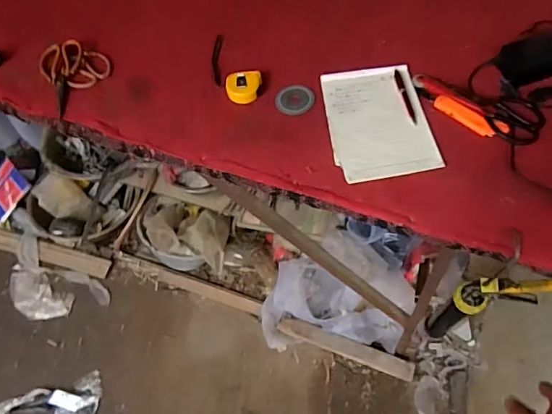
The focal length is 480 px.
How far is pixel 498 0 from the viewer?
1.02 metres

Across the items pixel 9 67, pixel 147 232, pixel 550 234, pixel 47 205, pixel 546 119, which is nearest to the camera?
pixel 550 234

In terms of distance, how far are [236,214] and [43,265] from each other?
0.76 meters

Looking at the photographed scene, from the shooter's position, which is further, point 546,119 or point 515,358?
point 515,358

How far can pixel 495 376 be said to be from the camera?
1.49m

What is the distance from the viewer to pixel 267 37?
107.3cm

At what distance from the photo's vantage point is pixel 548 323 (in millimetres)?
1505

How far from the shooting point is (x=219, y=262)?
59.09 inches

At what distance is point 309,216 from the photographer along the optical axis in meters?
1.50

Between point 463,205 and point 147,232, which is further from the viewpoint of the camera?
point 147,232

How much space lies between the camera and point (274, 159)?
0.89m

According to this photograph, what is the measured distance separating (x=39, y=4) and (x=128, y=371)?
1083 mm

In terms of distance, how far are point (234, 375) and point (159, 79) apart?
936mm

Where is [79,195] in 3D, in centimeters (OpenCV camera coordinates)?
(-67.6, -3.9, 169.4)

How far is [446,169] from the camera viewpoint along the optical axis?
32.90 inches

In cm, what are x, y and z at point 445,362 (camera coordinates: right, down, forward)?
(52.3, 48.2, 144.1)

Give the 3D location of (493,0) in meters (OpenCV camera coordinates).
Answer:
(0.478, -0.454, 1.018)

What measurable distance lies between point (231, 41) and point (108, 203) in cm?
93.7

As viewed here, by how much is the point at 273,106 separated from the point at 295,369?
0.89 m

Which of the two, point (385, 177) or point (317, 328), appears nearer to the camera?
point (385, 177)

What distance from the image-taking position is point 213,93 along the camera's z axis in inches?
39.03

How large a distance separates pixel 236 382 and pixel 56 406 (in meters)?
0.55

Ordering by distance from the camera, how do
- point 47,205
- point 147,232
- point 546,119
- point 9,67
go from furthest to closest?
point 47,205 > point 147,232 > point 9,67 > point 546,119
